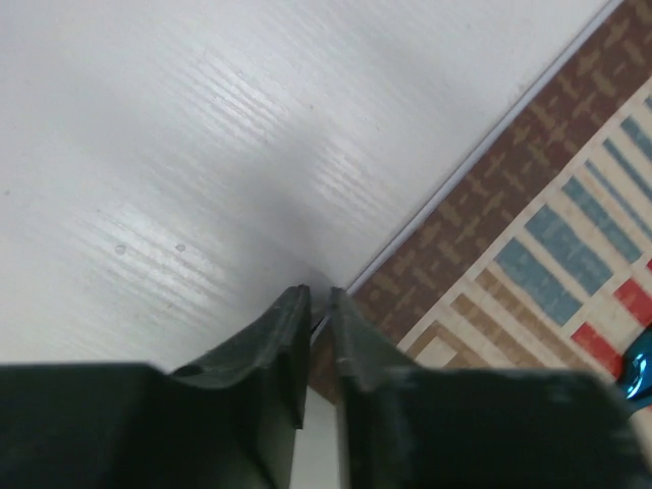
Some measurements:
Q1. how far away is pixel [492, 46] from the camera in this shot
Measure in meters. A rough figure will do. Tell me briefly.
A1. Somewhere near 0.14 metres.

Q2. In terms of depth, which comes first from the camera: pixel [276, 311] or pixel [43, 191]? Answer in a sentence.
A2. That's pixel [276, 311].

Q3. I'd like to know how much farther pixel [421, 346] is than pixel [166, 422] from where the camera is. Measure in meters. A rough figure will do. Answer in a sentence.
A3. Pixel [421, 346] is farther by 0.12 metres.

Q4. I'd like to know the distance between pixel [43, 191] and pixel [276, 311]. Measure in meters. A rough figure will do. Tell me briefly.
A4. Somewhere around 0.09 metres.

